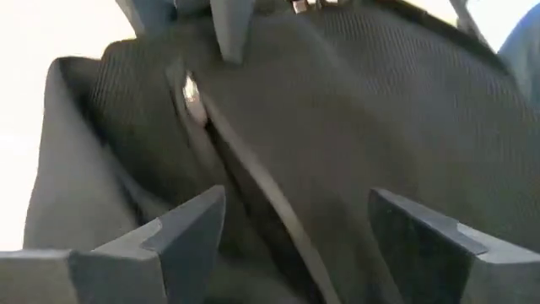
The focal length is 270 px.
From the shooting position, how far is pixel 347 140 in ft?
0.54

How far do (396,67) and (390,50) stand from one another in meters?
0.01

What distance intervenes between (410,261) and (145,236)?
0.243ft

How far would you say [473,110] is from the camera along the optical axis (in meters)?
0.19

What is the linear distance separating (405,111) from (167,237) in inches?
6.72

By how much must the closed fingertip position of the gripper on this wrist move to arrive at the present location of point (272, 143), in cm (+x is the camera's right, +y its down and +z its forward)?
(-1.0, -2.5, 4.3)

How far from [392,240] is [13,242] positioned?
0.33m

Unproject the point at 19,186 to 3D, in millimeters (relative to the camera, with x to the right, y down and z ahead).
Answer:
(-261, 32, 279)

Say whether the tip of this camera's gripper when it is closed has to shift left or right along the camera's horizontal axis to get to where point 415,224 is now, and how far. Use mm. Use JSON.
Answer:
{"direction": "right", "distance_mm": 31}

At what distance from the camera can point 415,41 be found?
0.20m

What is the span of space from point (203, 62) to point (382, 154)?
4.75 inches

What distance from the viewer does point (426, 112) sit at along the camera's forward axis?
7.34 inches

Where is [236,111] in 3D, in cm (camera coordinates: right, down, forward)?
(-2.0, -2.4, 15.1)

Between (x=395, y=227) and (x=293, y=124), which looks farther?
(x=293, y=124)

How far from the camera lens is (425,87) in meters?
0.19

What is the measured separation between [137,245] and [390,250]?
0.252 feet

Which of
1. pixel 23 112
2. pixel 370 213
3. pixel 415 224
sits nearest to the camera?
pixel 415 224

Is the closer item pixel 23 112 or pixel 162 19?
pixel 162 19

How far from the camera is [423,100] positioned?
18.8 cm

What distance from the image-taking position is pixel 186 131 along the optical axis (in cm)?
14.4

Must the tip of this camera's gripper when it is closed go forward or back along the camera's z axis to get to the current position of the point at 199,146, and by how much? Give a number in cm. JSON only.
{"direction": "forward", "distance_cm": 3.5}

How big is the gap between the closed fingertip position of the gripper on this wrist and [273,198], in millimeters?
31

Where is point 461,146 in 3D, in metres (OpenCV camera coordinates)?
(0.128, -0.006, 0.184)

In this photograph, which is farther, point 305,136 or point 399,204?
point 305,136

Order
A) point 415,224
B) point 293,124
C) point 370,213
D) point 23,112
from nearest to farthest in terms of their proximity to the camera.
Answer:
1. point 415,224
2. point 370,213
3. point 293,124
4. point 23,112

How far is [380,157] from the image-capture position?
16.8 centimetres

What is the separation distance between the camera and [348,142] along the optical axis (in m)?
0.17
